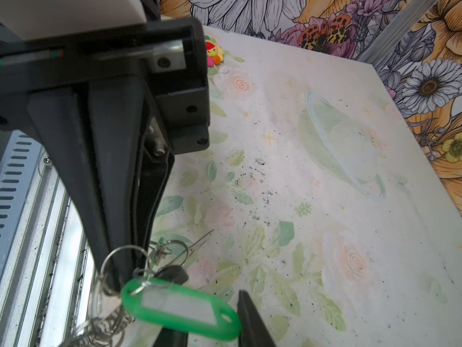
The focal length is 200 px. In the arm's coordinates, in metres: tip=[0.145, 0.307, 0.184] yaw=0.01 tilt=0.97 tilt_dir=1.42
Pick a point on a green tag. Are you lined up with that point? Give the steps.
Green tag: pixel (189, 310)
Spot straight below the gripper: (214, 300)
Gap right in the image ≈ -0.014 m
Gap up in the image ≈ -0.003 m
Image right, in the arm's axes = (cos(yaw), sin(yaw)) = (cos(0.01), sin(0.01)) = (1.000, 0.010)
Image up, in the arm's axes = (-sin(yaw), cos(yaw)) = (-0.010, 1.000)
Move = gap right · image right + gap up · image up = -0.014 · (1.000, 0.010) + (-0.003) · (-0.010, 1.000) = (-0.014, -0.003) m
Target = tip + move = (0.145, 0.307) + (-0.014, -0.003) = (0.131, 0.304) m
Distance to move = √((-0.014)² + (-0.003)²) = 0.014 m
Lined up (within 0.02 m)? 0.014 < 0.02, so yes
